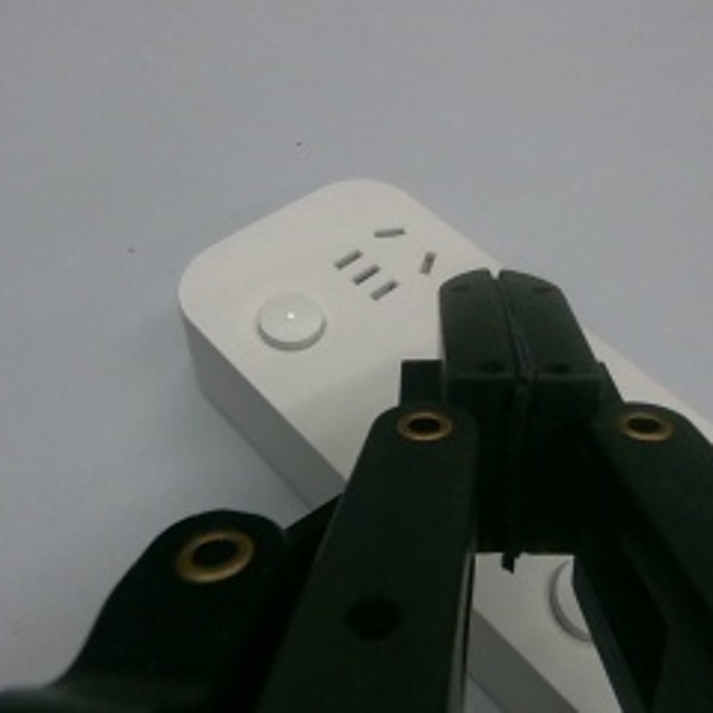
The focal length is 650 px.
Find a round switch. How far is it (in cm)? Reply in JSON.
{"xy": [292, 322], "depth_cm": 14.1}
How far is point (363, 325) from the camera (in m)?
0.146
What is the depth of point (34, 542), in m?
0.140
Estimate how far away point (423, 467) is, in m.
0.069
